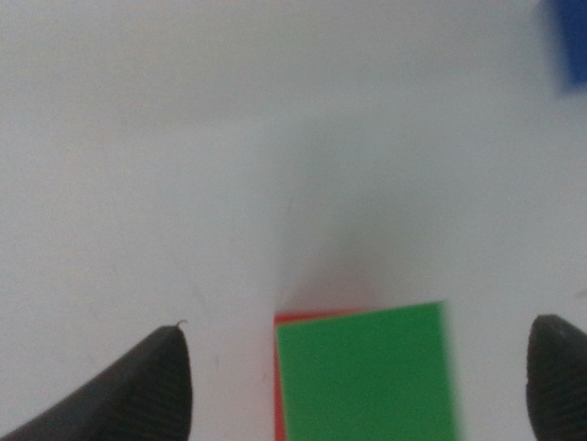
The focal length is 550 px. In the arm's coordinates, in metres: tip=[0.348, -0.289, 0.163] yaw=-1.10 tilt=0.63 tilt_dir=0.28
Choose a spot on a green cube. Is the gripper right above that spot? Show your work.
Green cube: pixel (366, 379)
Going straight down, the gripper lands at: (338, 357)
Gap right in the image ≈ 0.008 m
Gap up in the image ≈ -0.008 m
Image right, in the arm's axes = (cos(yaw), sin(yaw)) = (cos(-1.10), sin(-1.10)) = (0.454, -0.891)
Image up, in the arm's axes = (-sin(yaw), cos(yaw)) = (0.891, 0.454)
Move = gap right · image right + gap up · image up = 0.008 · (0.454, -0.891) + (-0.008) · (0.891, 0.454) = (-0.003, -0.011) m
Goal = tip + move = (0.348, -0.289) + (-0.003, -0.011) = (0.345, -0.300) m
Length of the move = √((-0.003)² + (-0.011)²) = 0.011 m
Lined up (within 0.02 m)? 0.011 < 0.02, so yes
